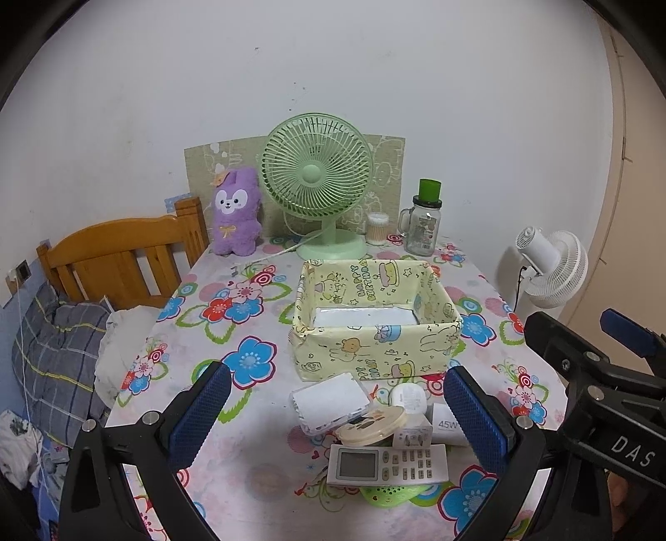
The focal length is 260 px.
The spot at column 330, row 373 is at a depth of 31.3 centimeters.
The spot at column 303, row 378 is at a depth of 31.9 centimeters.
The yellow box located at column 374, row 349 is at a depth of 28.4 centimeters.
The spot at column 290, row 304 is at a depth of 45.6 centimeters.
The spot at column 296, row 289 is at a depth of 49.2 centimeters.
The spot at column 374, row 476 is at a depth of 19.6 centimeters.
